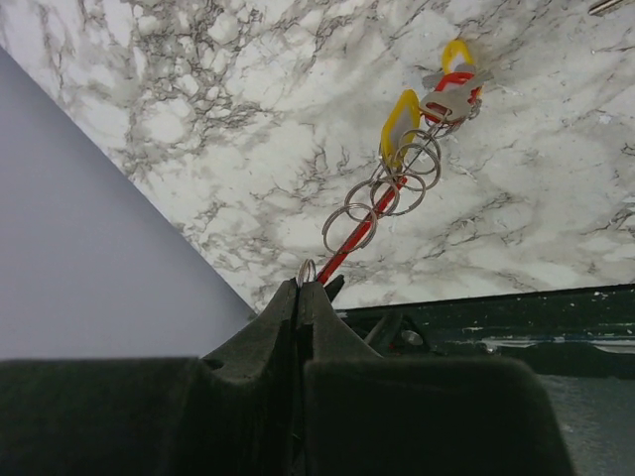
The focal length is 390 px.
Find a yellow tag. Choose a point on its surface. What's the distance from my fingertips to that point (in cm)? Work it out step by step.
Where the fingertips would meet: pixel (301, 287), depth ≈ 14.9 cm
Yellow tag: pixel (454, 55), depth ≈ 25.8 cm
Forward = object depth - fingertip depth = 25.8 - 14.9 = 10.9 cm
Right of the fingertips ≈ 9.7 cm
Down from the fingertips ≈ -14.1 cm
Straight-line distance = √(forward² + right² + down²) = √(10.9² + 9.7² + (-14.1)²) = 20.3 cm
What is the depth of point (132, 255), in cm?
66.9
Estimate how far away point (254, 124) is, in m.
0.416
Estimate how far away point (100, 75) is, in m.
0.494
